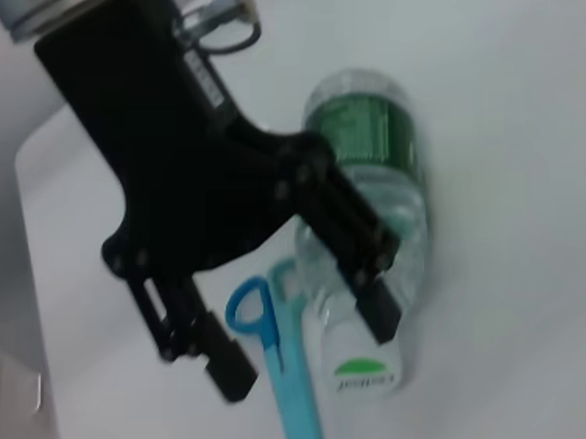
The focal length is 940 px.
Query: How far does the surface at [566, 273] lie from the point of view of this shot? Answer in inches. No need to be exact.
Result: 15 inches.
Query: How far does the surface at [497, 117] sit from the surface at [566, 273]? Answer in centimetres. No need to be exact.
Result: 12 centimetres.
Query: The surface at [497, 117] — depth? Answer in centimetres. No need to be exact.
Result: 47 centimetres.
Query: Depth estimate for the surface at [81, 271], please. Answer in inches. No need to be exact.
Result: 25 inches.
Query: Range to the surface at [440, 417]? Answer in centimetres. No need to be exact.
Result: 38 centimetres.
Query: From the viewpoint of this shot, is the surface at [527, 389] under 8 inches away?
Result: No.
